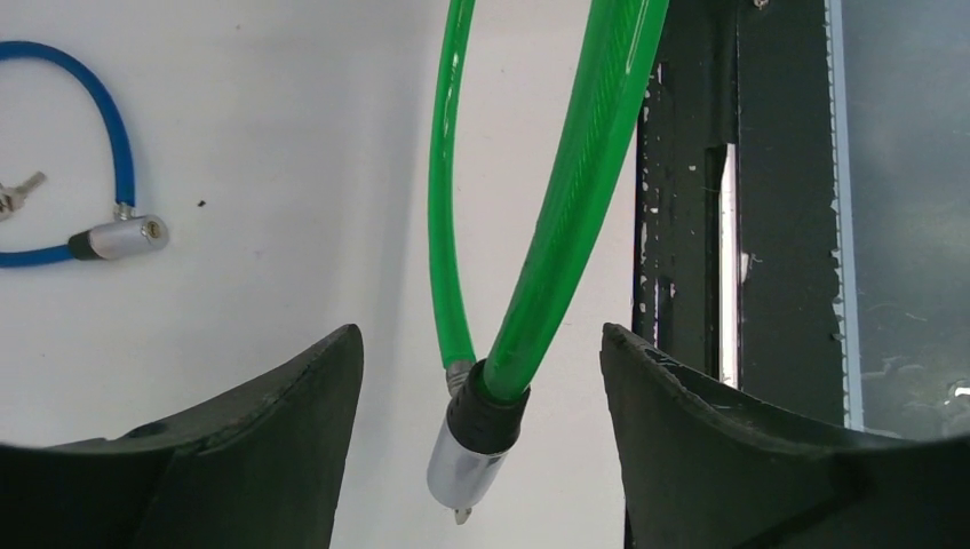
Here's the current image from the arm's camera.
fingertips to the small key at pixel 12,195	17.0 in
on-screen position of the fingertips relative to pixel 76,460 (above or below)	above
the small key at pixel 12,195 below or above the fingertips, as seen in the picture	above
